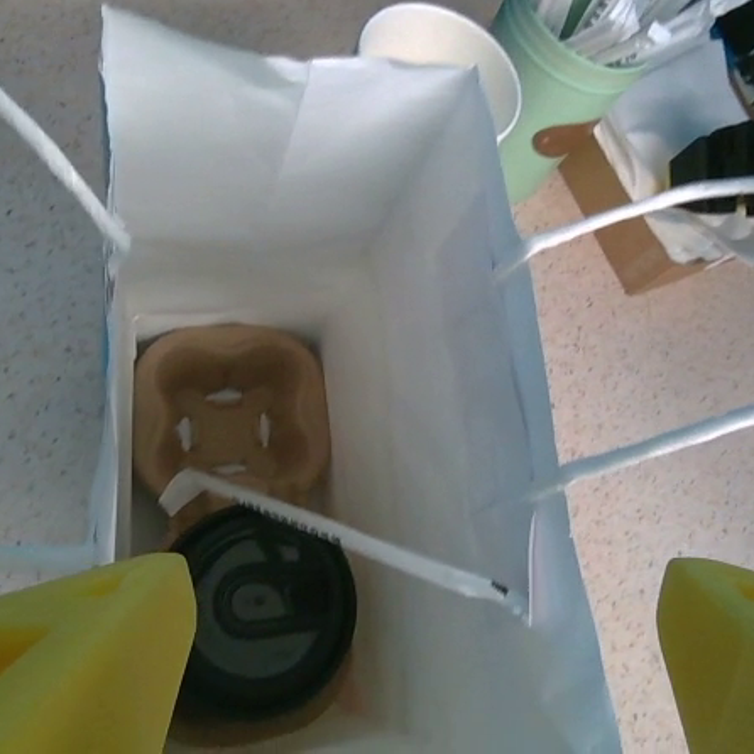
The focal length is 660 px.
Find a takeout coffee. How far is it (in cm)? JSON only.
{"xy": [267, 633], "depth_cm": 27.0}
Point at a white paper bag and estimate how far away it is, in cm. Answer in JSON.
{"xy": [300, 164], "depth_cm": 23.1}
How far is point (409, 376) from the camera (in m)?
0.266
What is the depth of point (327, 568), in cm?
29.0
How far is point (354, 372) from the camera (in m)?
0.342
